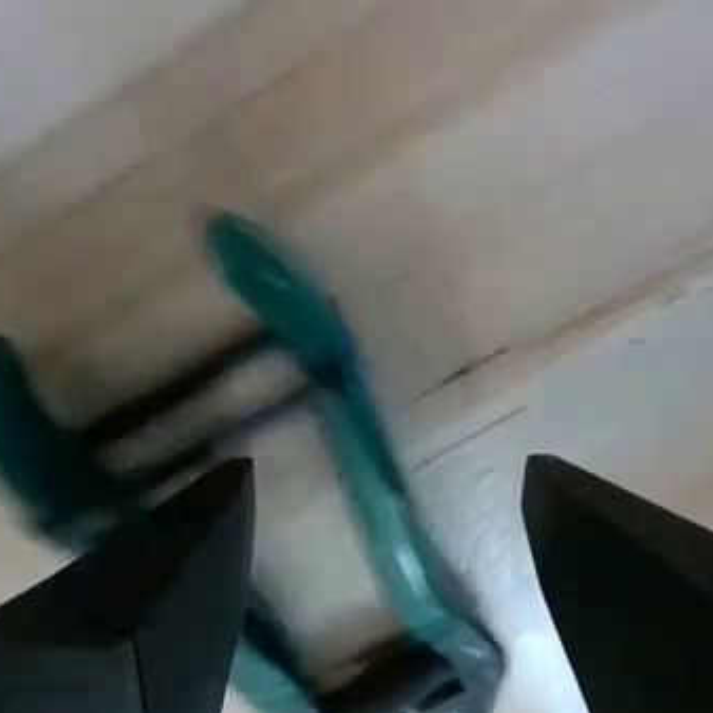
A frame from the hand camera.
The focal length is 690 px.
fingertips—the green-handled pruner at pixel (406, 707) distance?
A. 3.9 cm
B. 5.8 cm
B.
